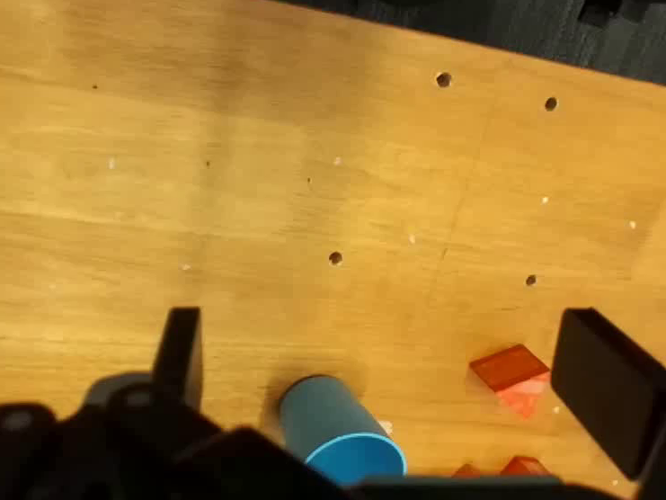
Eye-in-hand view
> So how far away from us is the blue cup at x=327, y=416 in this picture? In centimetres, please. Use a full sentence.
The blue cup at x=327, y=416 appears at a camera distance of 44.8 centimetres.
> So how far away from us is the spot at x=358, y=441 in this picture? In centimetres, please. Use a full sentence.
The spot at x=358, y=441 appears at a camera distance of 47.2 centimetres.
> So how far away from us is the spot at x=563, y=200 in this picture? In centimetres, please. Use a full sentence.
The spot at x=563, y=200 appears at a camera distance of 48.6 centimetres.
> So how far away from us is the spot at x=484, y=231 in this picture? In centimetres, please. Use a full sentence.
The spot at x=484, y=231 appears at a camera distance of 47.8 centimetres.
